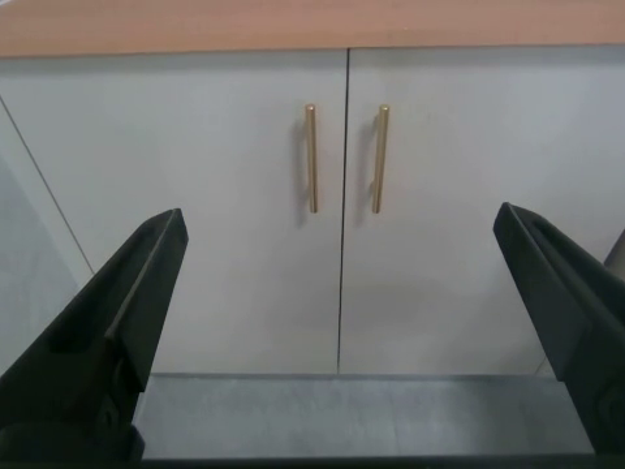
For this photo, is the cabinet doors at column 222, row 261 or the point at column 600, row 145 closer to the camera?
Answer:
The point at column 600, row 145
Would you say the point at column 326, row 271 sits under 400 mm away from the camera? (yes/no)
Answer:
No
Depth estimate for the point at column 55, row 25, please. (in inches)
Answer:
About 16.9 in
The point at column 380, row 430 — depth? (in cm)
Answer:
About 88.7 cm
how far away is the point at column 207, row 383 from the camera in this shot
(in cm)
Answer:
About 96.6 cm
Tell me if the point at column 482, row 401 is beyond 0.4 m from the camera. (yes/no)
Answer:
Yes
